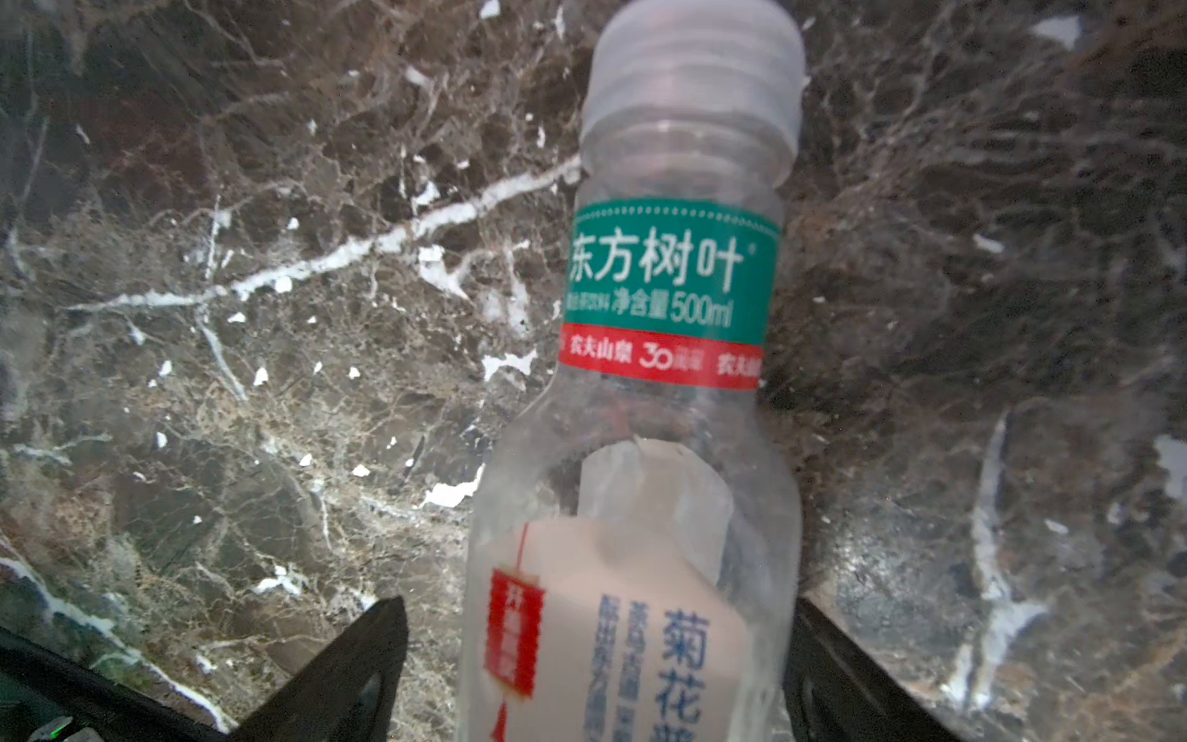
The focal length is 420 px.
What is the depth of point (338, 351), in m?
0.149
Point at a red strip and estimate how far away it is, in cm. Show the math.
Location: (653, 357)
Endpoints: (561, 344), (760, 371)
Apparent size = √((760 - 561)² + (371 - 344)²) = 201 px
Real size ≈ 3.6 cm
Depth = focal length × real size / apparent size = 420 × 3.6 / 201 = 7.5 cm
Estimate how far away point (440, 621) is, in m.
0.151
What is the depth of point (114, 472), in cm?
19.6
